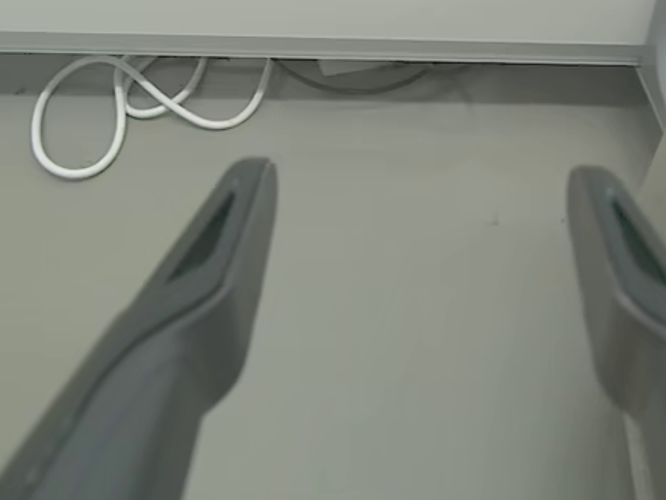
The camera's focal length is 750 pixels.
estimated depth of pixel (441, 135) ... 62 cm.
pixel (144, 449) vs pixel (258, 391) farther ... Pixel (258, 391).
farther-by pixel (2, 128) vs pixel (206, 373) ... 58 cm.
pixel (538, 40) range from camera ... 57 cm.
range to pixel (430, 314) ... 51 cm.
straight-line distance pixel (258, 391) to pixel (430, 314) ... 12 cm.
straight-line distance pixel (538, 40) to pixel (144, 449) ... 56 cm.
